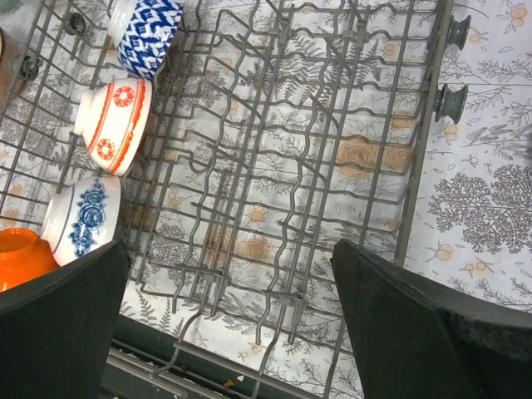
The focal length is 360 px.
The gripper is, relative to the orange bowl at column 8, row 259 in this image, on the right.
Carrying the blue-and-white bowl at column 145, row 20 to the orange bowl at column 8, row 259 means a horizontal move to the left in the frame.
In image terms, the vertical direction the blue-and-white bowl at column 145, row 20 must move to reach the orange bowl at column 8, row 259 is down.
